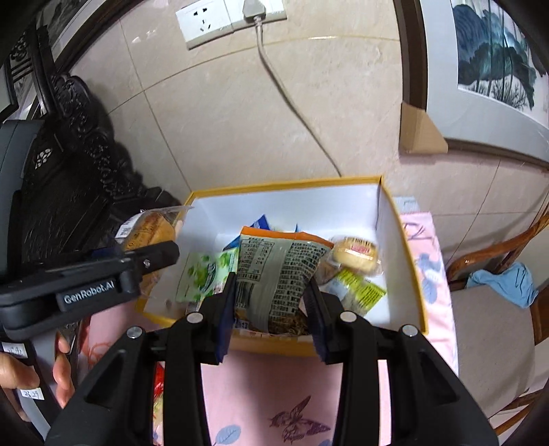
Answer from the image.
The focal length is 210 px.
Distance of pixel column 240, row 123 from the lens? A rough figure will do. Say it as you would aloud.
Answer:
thirty-five centimetres
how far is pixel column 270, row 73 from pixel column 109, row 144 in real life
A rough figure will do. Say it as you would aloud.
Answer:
thirty-four centimetres
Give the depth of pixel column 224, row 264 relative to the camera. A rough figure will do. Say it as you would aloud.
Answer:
thirty centimetres
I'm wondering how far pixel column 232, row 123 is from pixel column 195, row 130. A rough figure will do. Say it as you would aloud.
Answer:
eight centimetres
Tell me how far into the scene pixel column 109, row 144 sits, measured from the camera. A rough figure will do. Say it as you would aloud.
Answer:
thirty-one centimetres
